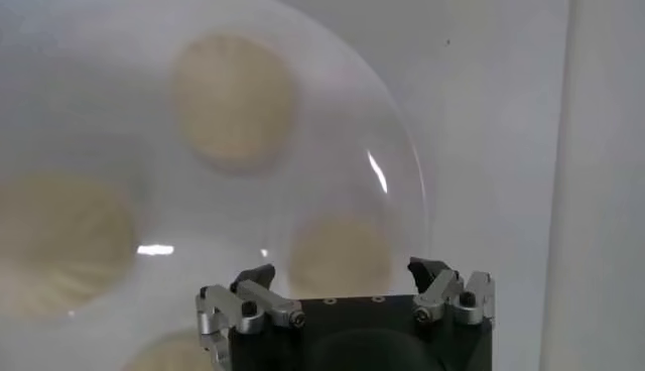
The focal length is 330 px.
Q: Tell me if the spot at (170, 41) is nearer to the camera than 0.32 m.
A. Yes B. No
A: A. Yes
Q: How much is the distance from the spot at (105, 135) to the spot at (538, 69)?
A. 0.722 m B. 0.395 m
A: B. 0.395 m
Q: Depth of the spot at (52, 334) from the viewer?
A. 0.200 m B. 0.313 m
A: A. 0.200 m
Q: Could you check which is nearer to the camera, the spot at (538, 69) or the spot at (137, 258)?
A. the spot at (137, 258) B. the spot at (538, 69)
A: A. the spot at (137, 258)
